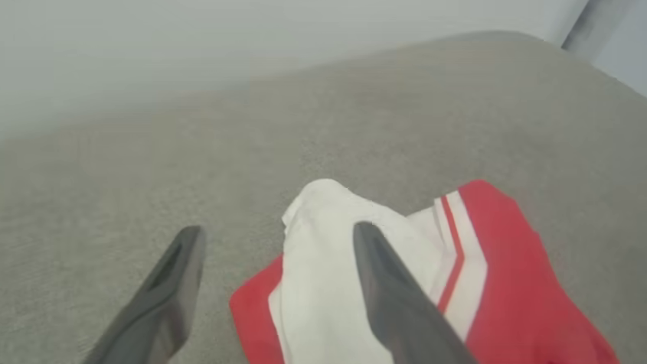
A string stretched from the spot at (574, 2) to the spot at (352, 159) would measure 98.4 cm.
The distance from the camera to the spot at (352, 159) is 31.9 cm.
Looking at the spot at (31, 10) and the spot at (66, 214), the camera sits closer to the spot at (66, 214).
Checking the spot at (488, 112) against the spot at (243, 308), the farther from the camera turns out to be the spot at (488, 112).
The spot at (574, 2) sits 97.6 cm from the camera.
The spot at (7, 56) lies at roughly 39.7 cm from the camera.
